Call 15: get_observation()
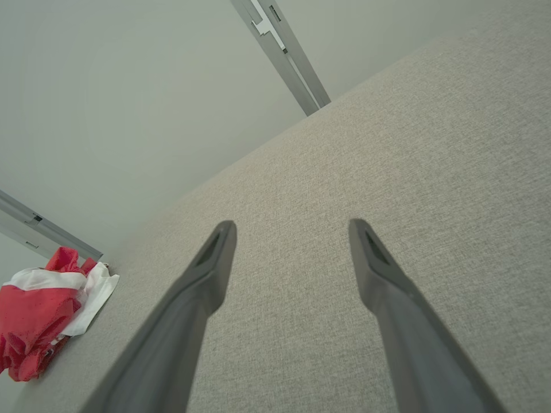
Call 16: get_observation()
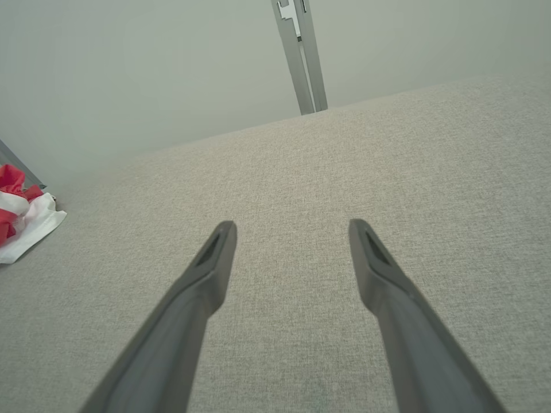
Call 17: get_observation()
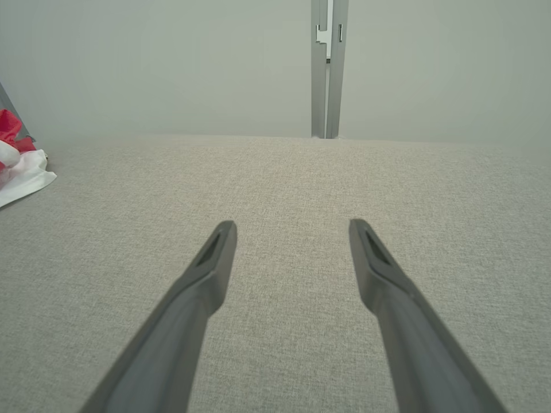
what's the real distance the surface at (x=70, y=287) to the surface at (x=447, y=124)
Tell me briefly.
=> About 813 millimeters, straight-line.
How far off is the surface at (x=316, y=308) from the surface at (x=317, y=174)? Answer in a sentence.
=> They're about 191 millimeters apart.
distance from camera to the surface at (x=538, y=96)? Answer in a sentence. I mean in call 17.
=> The depth is 615 millimeters.
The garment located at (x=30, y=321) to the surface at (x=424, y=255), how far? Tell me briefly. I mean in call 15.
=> ~494 millimeters
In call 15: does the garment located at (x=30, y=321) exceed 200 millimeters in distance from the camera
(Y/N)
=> Y
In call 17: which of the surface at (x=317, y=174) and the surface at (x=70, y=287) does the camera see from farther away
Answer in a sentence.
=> The surface at (x=317, y=174) is more distant.
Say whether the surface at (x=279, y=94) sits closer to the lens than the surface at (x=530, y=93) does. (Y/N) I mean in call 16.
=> N
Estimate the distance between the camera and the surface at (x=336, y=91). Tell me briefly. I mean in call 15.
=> Depth: 728 millimeters.
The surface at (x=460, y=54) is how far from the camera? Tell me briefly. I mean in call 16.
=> Approximately 639 millimeters.
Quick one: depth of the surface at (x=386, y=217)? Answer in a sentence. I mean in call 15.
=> It's roughly 220 millimeters from the lens.
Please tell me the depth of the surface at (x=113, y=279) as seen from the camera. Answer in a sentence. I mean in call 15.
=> That's 457 millimeters.
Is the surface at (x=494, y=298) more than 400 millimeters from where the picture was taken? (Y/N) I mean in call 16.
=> N
